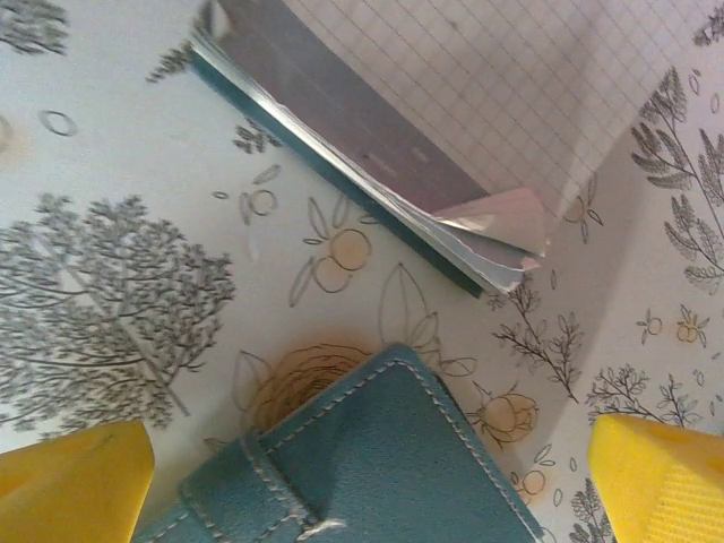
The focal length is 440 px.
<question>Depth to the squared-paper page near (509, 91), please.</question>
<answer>Around 4 inches.</answer>
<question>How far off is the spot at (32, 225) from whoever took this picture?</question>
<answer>Around 4 inches.</answer>
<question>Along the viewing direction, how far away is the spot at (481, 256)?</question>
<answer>Around 4 inches.</answer>
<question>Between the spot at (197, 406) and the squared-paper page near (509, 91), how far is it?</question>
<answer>Around 4 inches.</answer>
